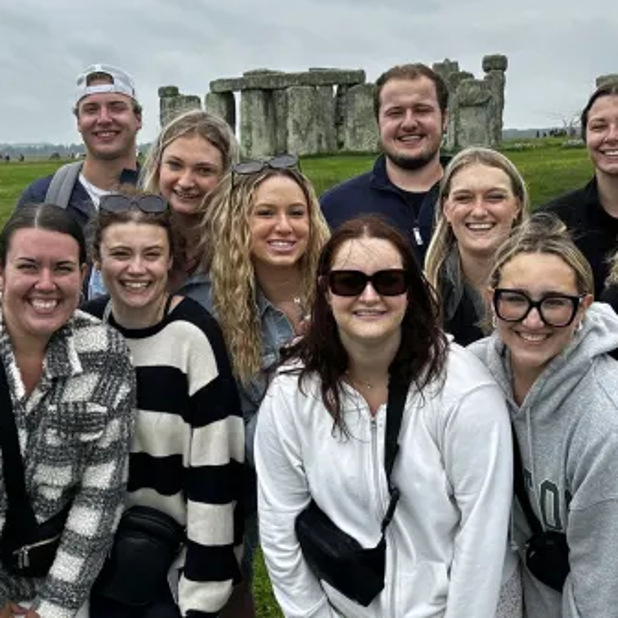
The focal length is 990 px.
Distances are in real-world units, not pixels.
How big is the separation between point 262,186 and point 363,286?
982mm

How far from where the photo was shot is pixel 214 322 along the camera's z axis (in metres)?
3.58

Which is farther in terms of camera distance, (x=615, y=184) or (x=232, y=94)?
(x=232, y=94)

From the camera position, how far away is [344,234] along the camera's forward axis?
10.2ft

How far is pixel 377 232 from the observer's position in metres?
3.07

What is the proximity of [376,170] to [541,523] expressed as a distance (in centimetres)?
244

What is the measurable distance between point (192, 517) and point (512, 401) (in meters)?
1.21

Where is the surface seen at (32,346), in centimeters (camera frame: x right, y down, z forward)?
(-94, 13, 336)

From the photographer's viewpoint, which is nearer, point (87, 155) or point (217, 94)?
point (87, 155)

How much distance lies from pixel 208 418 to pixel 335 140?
68.6 ft

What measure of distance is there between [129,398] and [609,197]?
2.56m

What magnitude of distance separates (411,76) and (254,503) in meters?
2.34

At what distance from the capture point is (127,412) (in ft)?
11.1

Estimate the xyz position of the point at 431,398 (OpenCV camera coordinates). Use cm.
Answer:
(37, 27, 298)

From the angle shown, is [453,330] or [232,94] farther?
[232,94]

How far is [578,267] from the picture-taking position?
295 cm

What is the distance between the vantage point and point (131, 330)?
3528 mm

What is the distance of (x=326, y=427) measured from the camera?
306 cm

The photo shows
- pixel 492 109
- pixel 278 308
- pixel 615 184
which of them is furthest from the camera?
pixel 492 109

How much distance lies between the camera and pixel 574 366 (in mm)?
2900

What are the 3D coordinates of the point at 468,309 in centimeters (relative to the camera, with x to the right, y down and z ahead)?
(63, 0, 390)

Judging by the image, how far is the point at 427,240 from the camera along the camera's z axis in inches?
188

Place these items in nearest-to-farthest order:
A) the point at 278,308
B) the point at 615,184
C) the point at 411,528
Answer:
1. the point at 411,528
2. the point at 278,308
3. the point at 615,184
